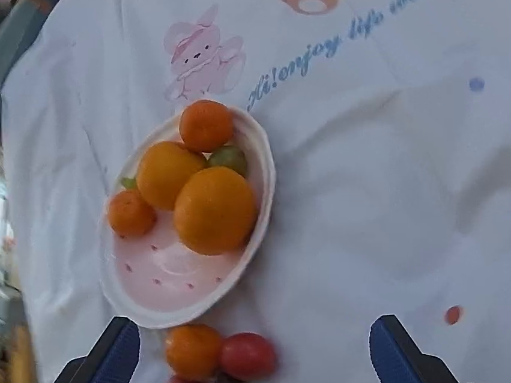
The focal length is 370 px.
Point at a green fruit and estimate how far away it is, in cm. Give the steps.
Pixel: (230, 156)
Edge pixels: (212, 153), (247, 164)
Size in the image = sqrt((247 - 212)**2 + (164 - 153)**2) = 37 px
True size ~ 2.9 cm
Depth = focal length * true size / size in the image = 370 * 2.9 / 37 = 29.0 cm
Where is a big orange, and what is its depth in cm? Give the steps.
Pixel: (214, 217)
Edge pixels: (192, 250), (238, 173)
Size in the image = sqrt((238 - 192)**2 + (250 - 173)**2) = 90 px
True size ~ 6.1 cm
Depth = focal length * true size / size in the image = 370 * 6.1 / 90 = 25.1 cm
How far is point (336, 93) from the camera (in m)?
0.246
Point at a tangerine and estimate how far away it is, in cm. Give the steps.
Pixel: (207, 122)
Edge pixels: (206, 99), (206, 152)
Size in the image = 152 - 99 = 53 px
True size ~ 4.2 cm
Depth = focal length * true size / size in the image = 370 * 4.2 / 53 = 29.3 cm
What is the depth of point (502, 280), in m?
0.154
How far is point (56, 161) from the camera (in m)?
0.483
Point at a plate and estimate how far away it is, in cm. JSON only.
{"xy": [157, 281], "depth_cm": 31.5}
